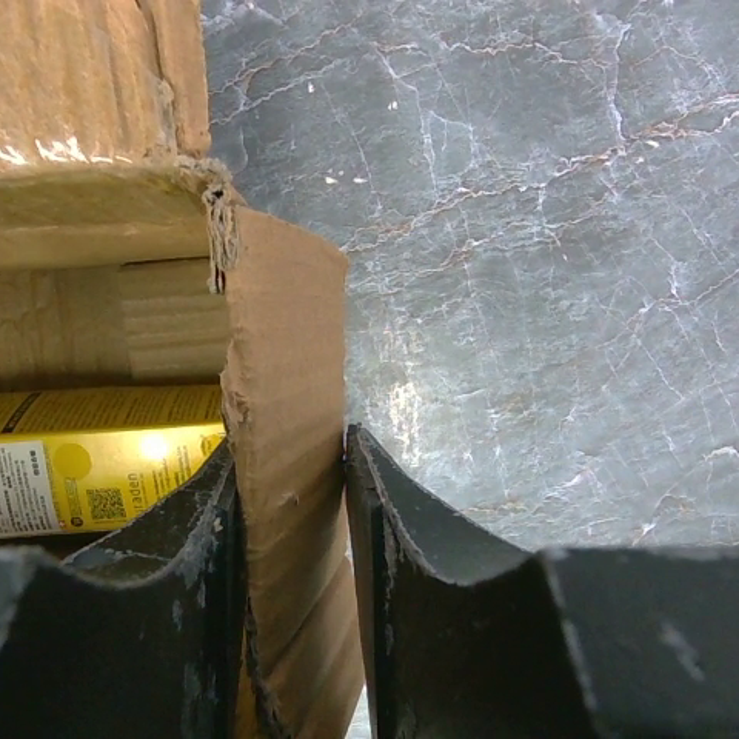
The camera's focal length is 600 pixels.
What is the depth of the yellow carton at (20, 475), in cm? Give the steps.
Actual span ~ 5.0 cm
Opposite edges: (16, 393), (24, 534)
Span in the image = sqrt((24 - 16)**2 + (534 - 393)**2) = 141 px
Distance = focal length * actual span / span in the image = 600 * 5.0 / 141 = 21.3 cm
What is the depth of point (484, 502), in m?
0.24
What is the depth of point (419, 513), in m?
0.09
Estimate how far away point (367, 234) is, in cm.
22.4
